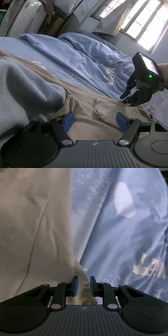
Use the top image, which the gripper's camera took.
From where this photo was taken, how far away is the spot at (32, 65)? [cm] About 24.0 centimetres.
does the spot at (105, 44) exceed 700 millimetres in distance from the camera Yes
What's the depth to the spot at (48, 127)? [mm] 84 millimetres from the camera.
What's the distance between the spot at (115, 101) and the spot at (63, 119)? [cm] 23.1 centimetres or so.
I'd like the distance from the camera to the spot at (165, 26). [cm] I'd say 79.7 centimetres.
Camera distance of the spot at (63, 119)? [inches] Estimated at 4.2 inches.
